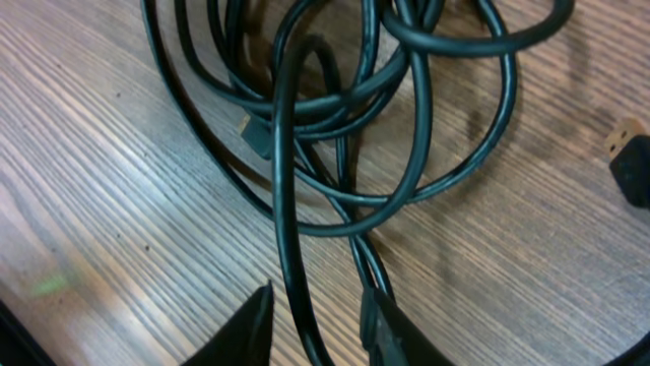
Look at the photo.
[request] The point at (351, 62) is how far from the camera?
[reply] Depth: 0.151 m.
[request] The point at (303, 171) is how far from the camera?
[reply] Depth: 0.157 m.
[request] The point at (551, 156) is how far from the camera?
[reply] Depth: 0.127 m.
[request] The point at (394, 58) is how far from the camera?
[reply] Depth: 0.110 m.
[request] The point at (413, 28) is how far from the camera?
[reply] Depth: 0.099 m.
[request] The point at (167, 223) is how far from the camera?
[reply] Depth: 0.209 m.
